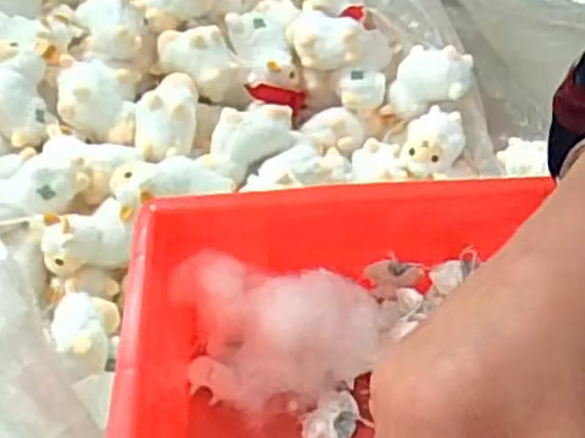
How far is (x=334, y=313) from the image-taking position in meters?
0.430

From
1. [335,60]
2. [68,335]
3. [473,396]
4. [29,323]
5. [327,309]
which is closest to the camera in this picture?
[473,396]

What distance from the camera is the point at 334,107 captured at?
100.3cm

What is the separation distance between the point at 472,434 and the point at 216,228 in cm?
22.6

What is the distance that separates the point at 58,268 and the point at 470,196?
518 mm

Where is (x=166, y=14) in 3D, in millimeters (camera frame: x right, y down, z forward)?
(-159, -259, 1025)

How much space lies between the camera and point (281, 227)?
1.471 ft

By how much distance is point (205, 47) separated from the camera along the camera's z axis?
96.8 centimetres

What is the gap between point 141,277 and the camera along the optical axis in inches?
16.83

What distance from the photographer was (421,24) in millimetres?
999

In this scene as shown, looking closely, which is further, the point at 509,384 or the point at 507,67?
the point at 507,67

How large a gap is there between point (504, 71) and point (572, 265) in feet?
2.618

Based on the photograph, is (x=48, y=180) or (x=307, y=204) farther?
(x=48, y=180)

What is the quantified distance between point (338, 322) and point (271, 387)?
0.054 metres

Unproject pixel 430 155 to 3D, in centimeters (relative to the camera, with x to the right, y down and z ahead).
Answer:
(16.1, -7.4, 92.7)

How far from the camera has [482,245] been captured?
1.513ft

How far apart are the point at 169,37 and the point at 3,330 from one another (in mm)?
610

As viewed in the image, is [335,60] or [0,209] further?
[335,60]

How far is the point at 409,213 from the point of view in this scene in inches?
17.57

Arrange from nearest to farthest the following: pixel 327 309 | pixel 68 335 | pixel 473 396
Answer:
pixel 473 396
pixel 327 309
pixel 68 335

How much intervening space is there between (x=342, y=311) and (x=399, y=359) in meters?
0.156

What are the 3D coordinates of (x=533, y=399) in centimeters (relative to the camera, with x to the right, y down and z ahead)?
(7.7, 5.7, 25.5)

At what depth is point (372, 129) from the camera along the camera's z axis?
1.024 metres
